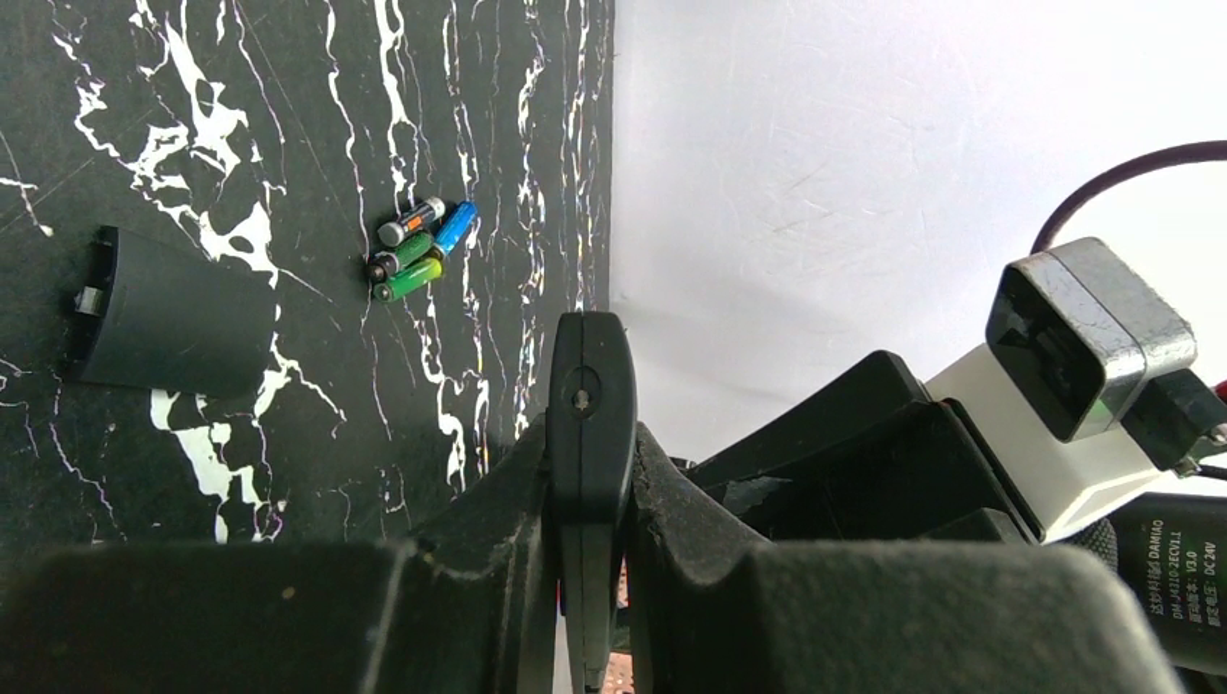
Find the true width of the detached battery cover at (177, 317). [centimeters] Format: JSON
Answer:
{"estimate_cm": 3.7}
